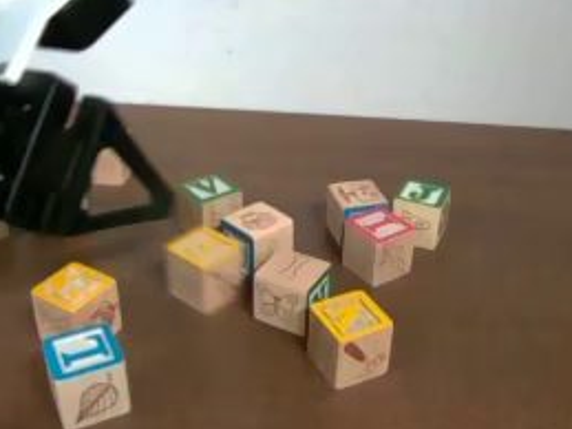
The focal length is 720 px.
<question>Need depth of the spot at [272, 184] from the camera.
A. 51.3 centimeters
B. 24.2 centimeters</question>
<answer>A. 51.3 centimeters</answer>
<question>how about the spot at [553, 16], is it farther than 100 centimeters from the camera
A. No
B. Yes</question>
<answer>A. No</answer>
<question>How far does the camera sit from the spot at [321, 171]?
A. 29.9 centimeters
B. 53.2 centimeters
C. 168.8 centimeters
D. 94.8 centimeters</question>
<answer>B. 53.2 centimeters</answer>
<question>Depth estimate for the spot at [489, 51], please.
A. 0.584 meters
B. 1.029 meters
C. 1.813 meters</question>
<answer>A. 0.584 meters</answer>
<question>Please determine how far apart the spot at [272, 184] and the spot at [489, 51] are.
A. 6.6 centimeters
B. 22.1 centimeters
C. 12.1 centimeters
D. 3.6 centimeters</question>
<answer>B. 22.1 centimeters</answer>
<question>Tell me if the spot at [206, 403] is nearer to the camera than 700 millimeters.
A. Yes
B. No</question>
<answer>A. Yes</answer>
